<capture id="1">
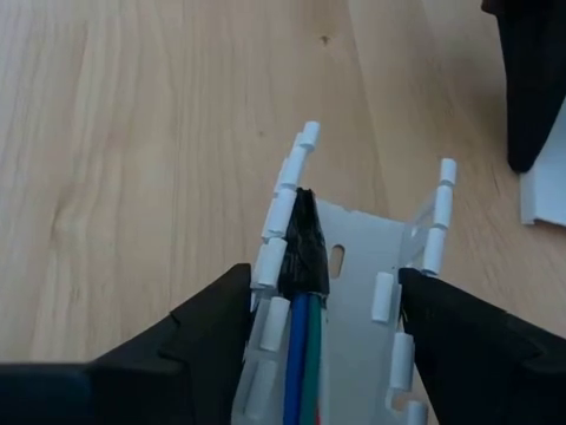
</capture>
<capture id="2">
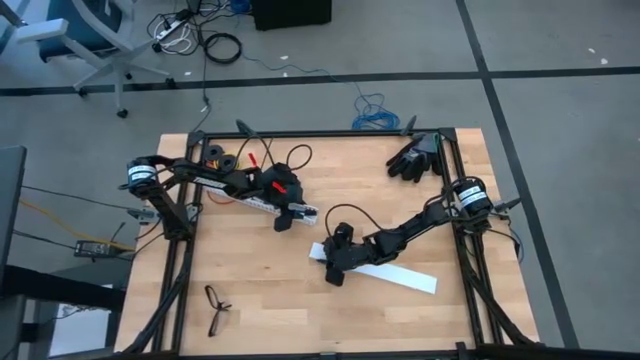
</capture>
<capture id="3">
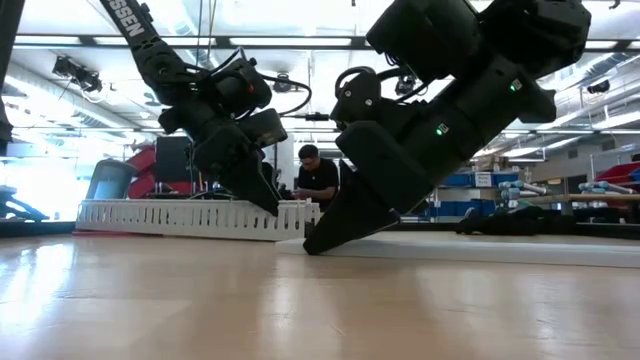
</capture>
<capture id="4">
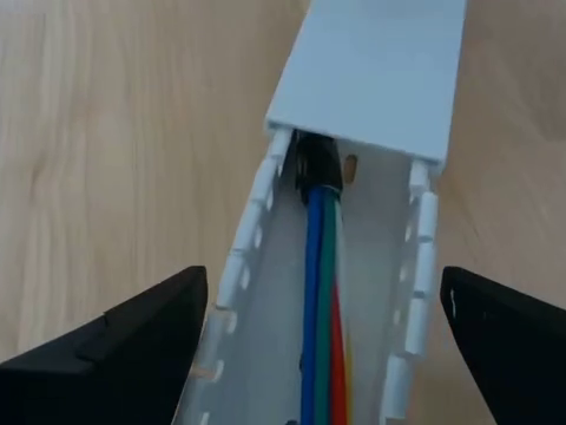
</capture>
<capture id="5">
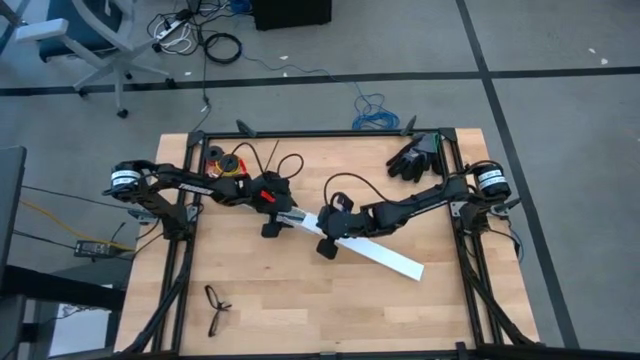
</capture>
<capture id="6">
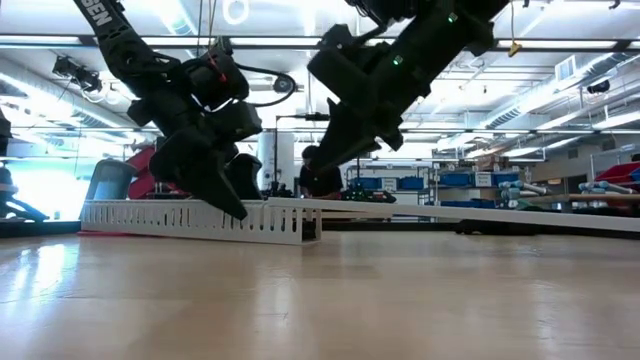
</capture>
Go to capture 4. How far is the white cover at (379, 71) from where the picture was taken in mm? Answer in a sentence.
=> From where the picture was taken, the white cover at (379, 71) is about 122 mm away.
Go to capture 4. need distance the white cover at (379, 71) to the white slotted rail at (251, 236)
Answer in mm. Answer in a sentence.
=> The straight-line distance between the white cover at (379, 71) and the white slotted rail at (251, 236) is 67 mm.
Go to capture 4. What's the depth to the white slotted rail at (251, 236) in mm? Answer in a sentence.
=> The white slotted rail at (251, 236) is at a depth of 105 mm.
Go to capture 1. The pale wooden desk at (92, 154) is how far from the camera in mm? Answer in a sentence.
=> The estimated depth of the pale wooden desk at (92, 154) from the camera is 156 mm.
